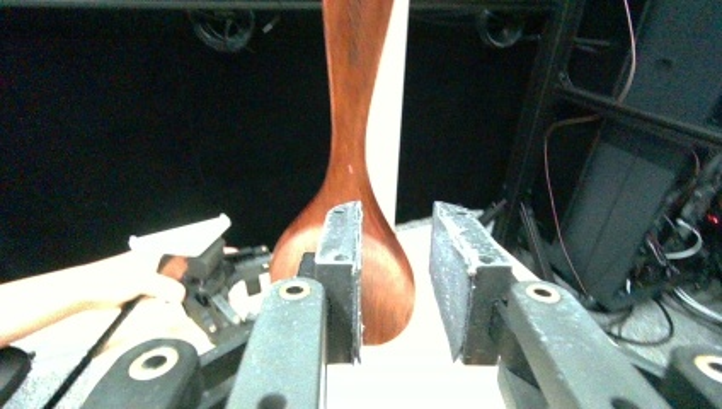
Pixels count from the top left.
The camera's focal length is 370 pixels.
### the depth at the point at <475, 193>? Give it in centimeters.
136 cm.

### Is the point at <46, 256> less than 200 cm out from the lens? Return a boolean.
true

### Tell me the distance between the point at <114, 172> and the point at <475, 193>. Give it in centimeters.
Roughly 113 cm.

